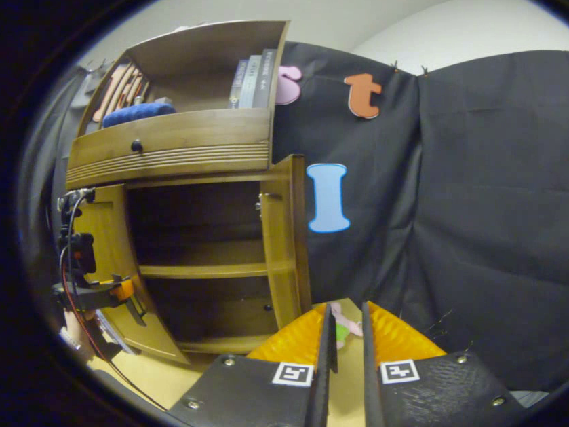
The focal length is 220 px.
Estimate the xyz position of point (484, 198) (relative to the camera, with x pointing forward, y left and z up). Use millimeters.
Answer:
(505, -668, 63)

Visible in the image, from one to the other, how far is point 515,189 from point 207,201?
3.360 feet

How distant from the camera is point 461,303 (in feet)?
1.835

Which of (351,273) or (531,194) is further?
(351,273)

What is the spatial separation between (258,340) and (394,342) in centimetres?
62.7

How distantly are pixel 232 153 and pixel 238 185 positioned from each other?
343mm

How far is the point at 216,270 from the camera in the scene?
18.06 inches

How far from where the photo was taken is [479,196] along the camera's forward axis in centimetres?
52.5

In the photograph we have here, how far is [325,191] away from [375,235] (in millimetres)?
309

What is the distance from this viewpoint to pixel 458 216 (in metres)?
0.622

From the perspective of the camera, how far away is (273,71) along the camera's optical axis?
0.442 metres

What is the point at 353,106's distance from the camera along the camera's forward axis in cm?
80.0

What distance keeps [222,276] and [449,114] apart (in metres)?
1.041

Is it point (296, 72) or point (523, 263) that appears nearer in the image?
point (523, 263)

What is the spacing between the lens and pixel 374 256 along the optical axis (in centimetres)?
86.2

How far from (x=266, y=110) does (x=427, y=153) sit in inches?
30.26

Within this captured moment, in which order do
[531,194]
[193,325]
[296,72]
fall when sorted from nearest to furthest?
[531,194]
[193,325]
[296,72]

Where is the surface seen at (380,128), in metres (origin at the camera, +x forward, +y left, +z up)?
(0.815, -0.394, 0.428)

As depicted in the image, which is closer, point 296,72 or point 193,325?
point 193,325

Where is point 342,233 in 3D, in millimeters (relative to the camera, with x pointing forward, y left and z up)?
(831, -226, -92)

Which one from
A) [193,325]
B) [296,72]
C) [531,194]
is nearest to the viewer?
[531,194]

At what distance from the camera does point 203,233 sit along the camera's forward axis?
28.36 inches

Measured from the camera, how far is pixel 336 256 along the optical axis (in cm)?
83.7
